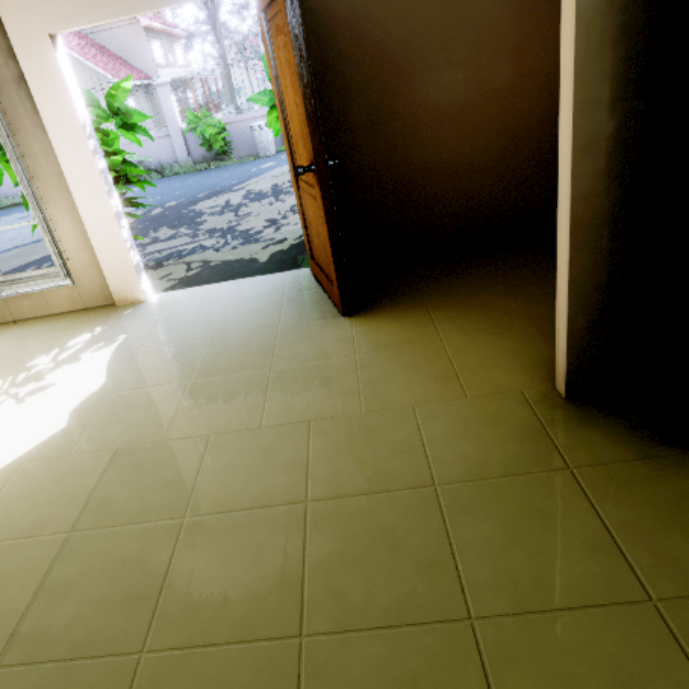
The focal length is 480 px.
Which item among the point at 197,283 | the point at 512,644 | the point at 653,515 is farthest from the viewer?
the point at 197,283

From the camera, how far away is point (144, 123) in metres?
26.5

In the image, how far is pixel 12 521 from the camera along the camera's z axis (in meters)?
2.11

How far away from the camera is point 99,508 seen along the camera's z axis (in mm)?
2102

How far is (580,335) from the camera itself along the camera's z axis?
6.83 feet

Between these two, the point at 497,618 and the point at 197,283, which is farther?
the point at 197,283

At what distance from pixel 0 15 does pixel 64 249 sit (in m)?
1.72

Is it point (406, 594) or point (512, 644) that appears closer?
point (512, 644)

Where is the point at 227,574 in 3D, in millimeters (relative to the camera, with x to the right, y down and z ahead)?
(-410, 788, 1743)

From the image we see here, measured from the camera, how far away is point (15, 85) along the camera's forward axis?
10.7 ft

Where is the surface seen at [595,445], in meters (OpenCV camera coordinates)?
(0.97, 0.38, 1.99)

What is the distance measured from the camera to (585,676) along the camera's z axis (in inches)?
53.4

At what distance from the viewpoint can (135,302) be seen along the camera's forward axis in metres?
4.14

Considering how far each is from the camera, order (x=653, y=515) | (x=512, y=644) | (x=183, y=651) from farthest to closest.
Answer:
(x=653, y=515) > (x=183, y=651) > (x=512, y=644)

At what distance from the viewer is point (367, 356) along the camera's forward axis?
280 cm

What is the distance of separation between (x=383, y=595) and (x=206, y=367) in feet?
5.94

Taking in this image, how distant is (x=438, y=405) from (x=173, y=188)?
438 inches

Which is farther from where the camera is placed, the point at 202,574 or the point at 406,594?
the point at 202,574

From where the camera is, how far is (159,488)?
7.05 feet

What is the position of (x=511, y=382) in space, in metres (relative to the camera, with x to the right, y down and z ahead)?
(0.79, 0.17, 2.40)

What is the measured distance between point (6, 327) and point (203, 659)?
12.6 ft

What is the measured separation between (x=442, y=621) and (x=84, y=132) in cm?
381

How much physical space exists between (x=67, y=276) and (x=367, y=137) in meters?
2.80
